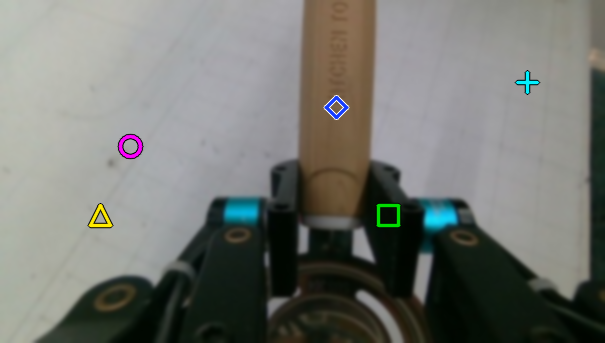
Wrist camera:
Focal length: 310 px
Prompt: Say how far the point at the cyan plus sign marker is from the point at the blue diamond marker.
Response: 0.198 m.

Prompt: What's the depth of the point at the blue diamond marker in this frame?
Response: 0.080 m.

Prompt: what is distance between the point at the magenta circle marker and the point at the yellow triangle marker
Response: 0.042 m.

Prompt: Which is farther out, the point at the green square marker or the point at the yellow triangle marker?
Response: The point at the yellow triangle marker.

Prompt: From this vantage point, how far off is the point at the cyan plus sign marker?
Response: 0.208 m.

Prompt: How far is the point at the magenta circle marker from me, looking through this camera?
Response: 0.179 m.

